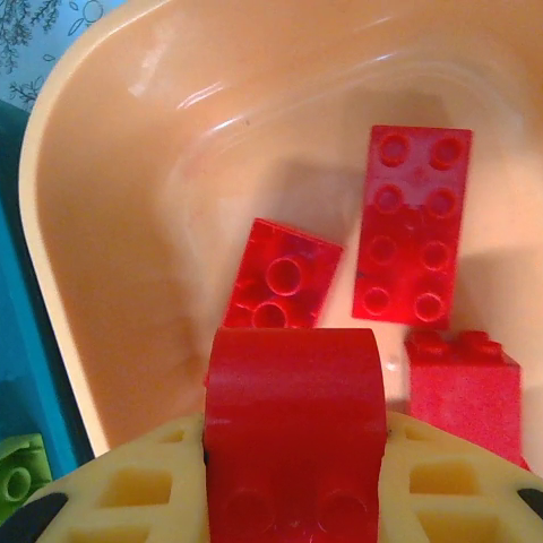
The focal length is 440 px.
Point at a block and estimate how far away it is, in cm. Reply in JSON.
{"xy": [465, 390], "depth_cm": 13.1}
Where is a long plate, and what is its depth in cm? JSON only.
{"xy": [415, 221], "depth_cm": 14.1}
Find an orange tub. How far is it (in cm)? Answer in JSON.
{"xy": [67, 260], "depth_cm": 12.6}
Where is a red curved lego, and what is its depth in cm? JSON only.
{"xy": [293, 420], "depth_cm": 6.4}
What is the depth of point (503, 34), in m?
0.134
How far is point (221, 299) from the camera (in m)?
0.173
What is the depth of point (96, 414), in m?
0.121
